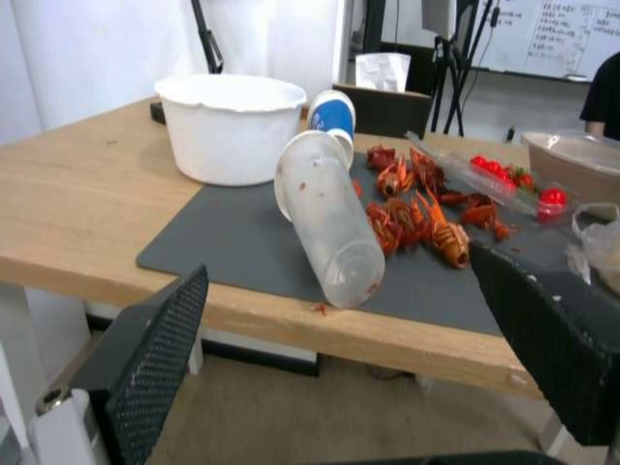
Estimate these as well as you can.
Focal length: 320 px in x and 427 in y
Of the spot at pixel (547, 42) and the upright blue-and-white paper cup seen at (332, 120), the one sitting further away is the spot at pixel (547, 42).
